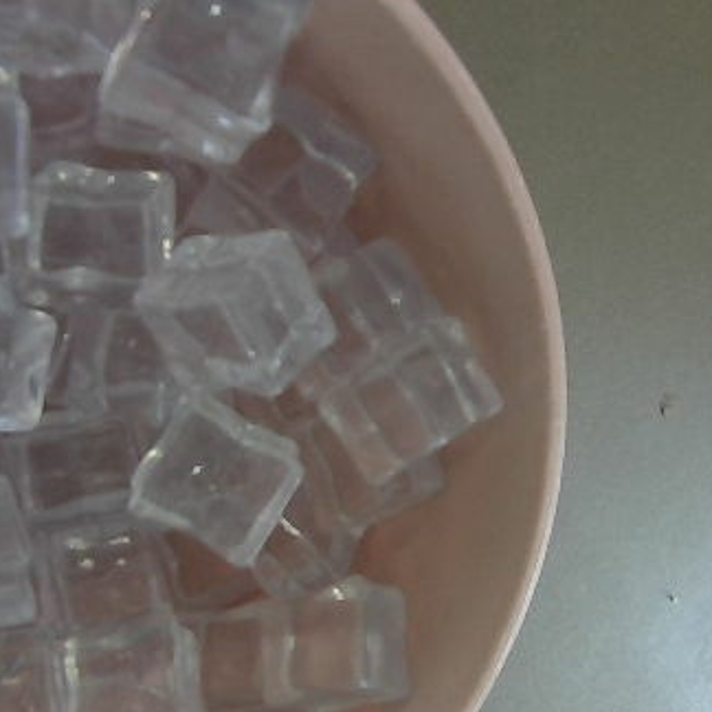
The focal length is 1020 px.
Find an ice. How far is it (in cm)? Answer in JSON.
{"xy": [192, 73], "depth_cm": 15.2}
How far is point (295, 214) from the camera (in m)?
0.182
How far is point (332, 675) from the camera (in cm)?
20.1
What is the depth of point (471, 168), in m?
0.162
